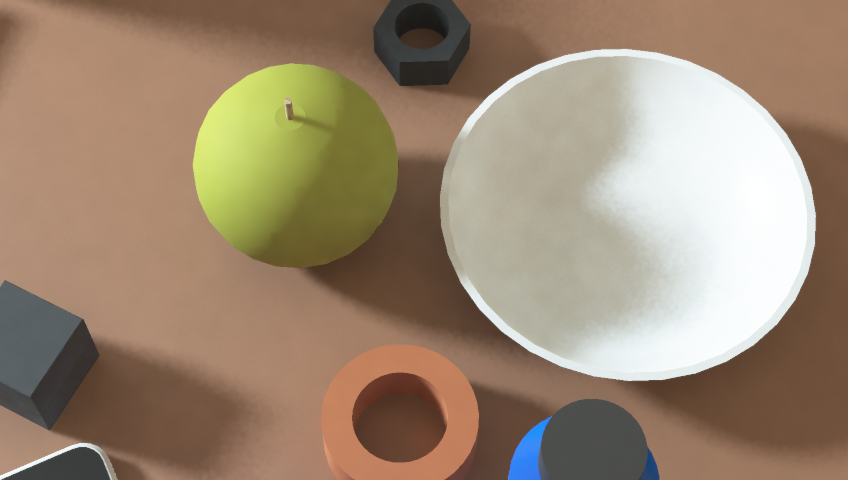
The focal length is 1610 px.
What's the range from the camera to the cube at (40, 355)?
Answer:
It's about 53.3 cm away.
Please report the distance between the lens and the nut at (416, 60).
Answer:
Its depth is about 60.4 cm.
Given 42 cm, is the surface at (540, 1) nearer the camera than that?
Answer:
No.
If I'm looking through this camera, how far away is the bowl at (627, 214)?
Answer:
About 59.0 cm.
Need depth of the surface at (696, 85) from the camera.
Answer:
Depth: 59.2 cm.
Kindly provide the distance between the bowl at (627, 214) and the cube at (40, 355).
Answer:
It's about 21.4 cm.
